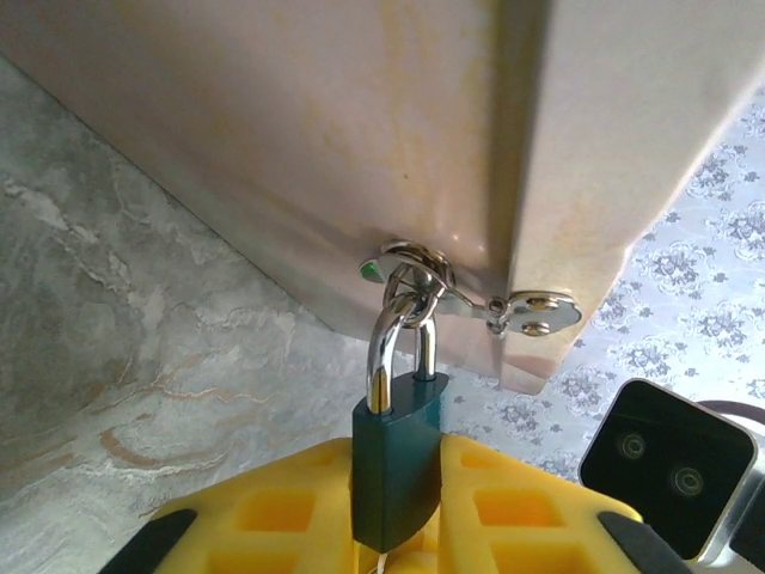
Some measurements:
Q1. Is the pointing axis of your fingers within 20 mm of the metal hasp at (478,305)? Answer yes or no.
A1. No

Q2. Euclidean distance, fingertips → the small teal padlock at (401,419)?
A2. 22 mm

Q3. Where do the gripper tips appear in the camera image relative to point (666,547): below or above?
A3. Above

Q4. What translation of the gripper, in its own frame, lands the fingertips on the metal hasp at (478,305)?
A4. Right 15 mm, up 31 mm, forward 9 mm

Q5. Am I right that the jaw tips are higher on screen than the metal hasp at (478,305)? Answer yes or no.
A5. No

